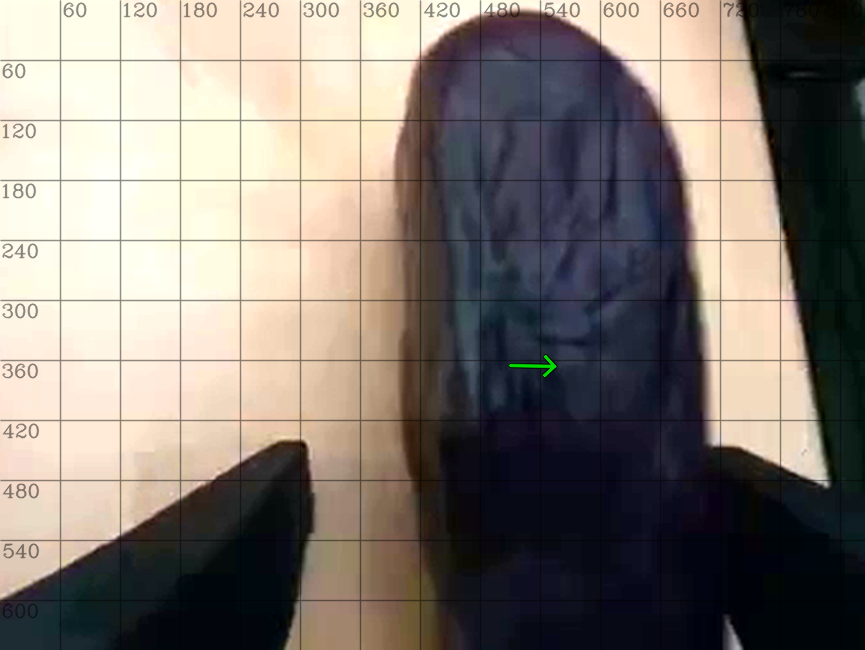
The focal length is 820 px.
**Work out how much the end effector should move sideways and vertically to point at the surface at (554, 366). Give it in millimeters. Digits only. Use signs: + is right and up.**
[+2, +22]

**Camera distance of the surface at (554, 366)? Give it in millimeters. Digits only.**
92

